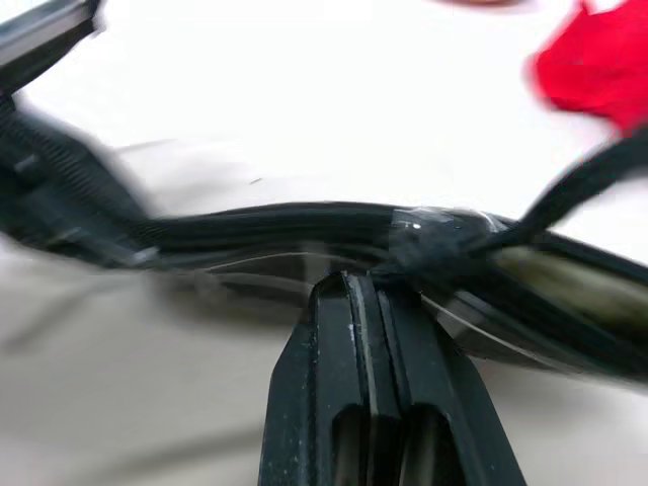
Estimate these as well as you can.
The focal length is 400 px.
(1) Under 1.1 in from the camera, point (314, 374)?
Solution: nope
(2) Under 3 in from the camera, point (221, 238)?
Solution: nope
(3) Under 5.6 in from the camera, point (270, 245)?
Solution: yep
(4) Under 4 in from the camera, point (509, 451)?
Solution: yep
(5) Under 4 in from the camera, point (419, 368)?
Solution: yep
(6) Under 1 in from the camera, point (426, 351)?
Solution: nope
